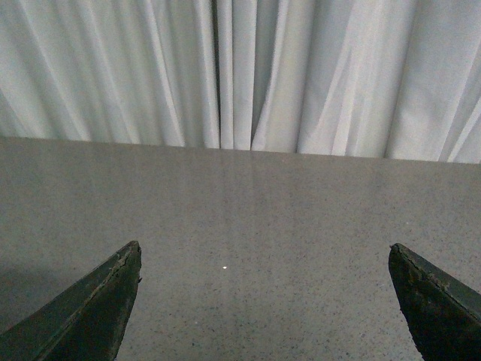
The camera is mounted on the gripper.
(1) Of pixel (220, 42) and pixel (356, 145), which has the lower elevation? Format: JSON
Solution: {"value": "pixel (356, 145)"}
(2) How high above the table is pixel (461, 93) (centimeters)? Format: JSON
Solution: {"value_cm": 15.2}
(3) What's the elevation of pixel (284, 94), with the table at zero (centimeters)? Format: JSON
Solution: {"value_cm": 12.6}
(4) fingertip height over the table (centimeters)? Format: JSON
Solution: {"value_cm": 22.9}
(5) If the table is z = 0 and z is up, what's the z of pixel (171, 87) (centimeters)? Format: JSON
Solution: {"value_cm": 13.6}
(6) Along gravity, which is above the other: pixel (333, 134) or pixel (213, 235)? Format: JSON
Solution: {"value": "pixel (333, 134)"}
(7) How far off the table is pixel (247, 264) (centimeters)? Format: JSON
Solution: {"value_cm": 0.0}
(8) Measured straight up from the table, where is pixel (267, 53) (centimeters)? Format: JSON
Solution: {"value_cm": 20.7}
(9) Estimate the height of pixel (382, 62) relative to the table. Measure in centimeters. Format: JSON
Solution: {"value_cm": 19.0}
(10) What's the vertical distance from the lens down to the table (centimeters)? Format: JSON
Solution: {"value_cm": 30.2}
